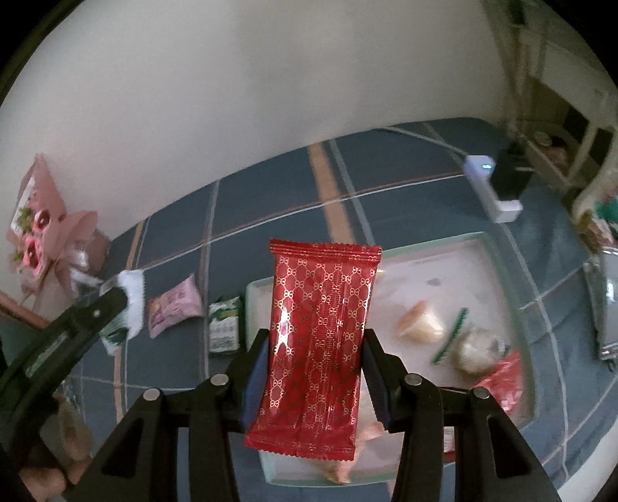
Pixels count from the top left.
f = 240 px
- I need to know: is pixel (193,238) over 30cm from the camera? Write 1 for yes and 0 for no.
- 1
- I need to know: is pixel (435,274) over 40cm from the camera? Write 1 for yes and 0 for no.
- 0
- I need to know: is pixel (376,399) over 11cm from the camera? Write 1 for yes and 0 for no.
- 0
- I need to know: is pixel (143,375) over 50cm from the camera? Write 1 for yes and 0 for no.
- 0
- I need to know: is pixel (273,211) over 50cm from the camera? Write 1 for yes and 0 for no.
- 0
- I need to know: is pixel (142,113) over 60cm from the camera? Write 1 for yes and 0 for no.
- 0
